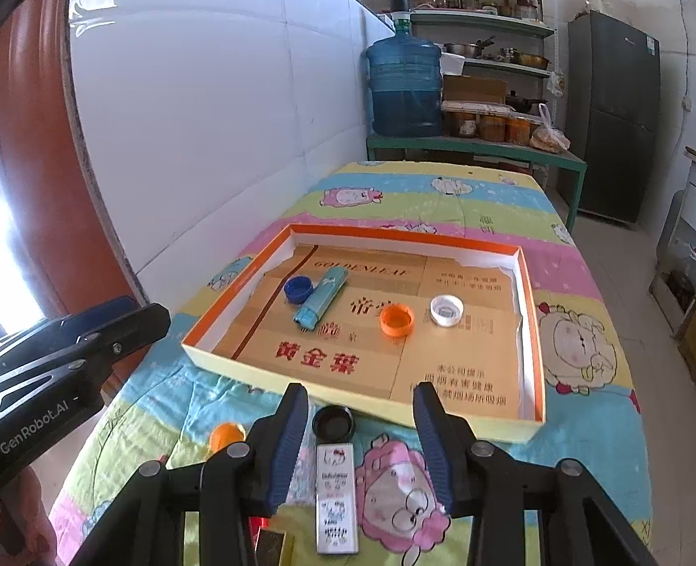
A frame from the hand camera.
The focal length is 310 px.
viewer distance to the shallow orange-rimmed box at <529, 311> ... 25.0 cm
point <420, 456> depth estimate ... 17.9 cm
depth to point <381, 341> ... 27.0 cm
which farther point <406, 373> vs point <281, 166> ... point <281, 166>
